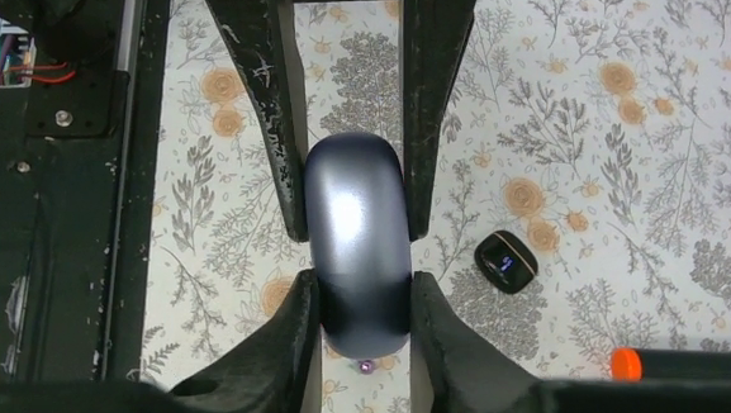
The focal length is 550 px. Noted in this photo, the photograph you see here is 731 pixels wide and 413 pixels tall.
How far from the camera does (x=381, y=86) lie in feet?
1.780

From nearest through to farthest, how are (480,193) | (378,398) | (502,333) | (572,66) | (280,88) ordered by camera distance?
(280,88), (378,398), (502,333), (480,193), (572,66)

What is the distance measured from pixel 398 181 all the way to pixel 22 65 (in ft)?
1.662

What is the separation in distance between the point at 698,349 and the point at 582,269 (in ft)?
0.402

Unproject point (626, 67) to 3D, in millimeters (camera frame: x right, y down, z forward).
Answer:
(278, -148, 581)

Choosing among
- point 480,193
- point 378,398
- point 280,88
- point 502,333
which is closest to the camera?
point 280,88

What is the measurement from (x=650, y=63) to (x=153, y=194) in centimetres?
52.3

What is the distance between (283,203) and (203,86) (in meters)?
0.409

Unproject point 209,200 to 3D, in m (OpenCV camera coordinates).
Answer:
(-0.137, -0.005, 0.484)

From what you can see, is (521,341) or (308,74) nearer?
(521,341)

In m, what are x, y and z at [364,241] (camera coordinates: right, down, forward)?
(0.000, 0.009, 0.140)

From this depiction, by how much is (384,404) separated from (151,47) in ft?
1.306

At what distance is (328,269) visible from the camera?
0.463 ft

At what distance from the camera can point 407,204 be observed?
15.3 cm

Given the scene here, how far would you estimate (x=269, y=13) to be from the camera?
0.126 m

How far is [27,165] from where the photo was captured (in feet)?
1.551

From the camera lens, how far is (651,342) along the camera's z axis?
1.562ft

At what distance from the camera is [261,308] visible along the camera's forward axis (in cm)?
45.5

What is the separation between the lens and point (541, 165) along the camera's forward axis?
0.529 meters

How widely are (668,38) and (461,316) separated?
15.71 inches

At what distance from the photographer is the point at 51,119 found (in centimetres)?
48.7

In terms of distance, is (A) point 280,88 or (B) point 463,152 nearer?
(A) point 280,88

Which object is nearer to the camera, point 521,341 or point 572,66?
point 521,341
